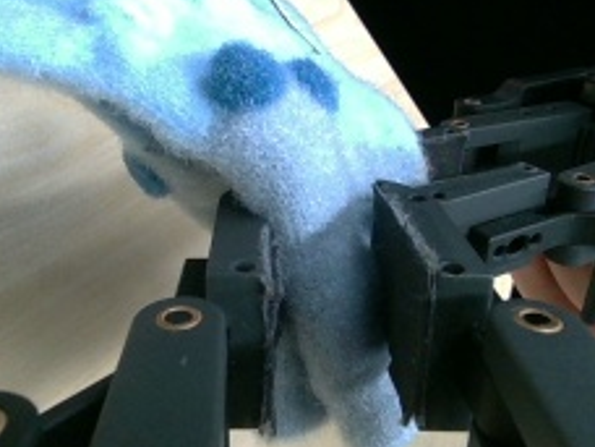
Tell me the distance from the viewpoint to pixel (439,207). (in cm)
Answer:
About 9 cm
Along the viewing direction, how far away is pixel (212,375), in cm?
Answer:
About 6 cm
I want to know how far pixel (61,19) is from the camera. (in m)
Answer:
About 0.08 m
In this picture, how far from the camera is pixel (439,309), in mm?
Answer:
About 73 mm
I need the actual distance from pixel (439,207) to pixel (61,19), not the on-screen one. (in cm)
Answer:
About 6 cm
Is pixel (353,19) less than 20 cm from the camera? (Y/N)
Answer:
N
